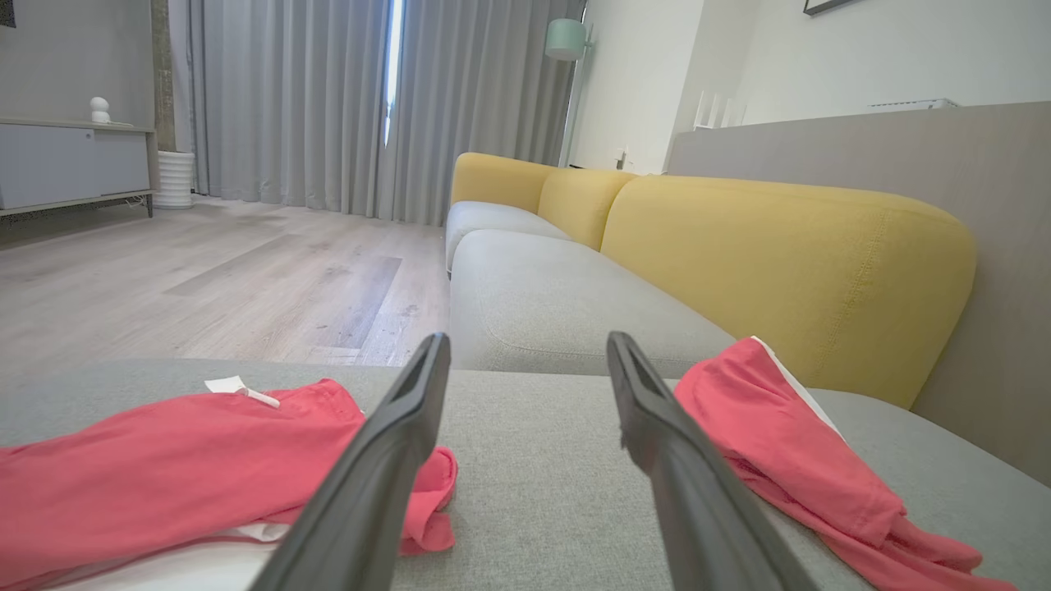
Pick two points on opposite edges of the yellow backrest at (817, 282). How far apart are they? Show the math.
Physical size ≈ 109.2 cm
Edges: (603, 236), (959, 314)
Size in the image = √((959 − 603)² + (314 − 236)²) = 364 px
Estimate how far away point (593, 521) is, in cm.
25.7
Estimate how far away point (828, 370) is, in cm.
71.3
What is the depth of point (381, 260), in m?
2.166
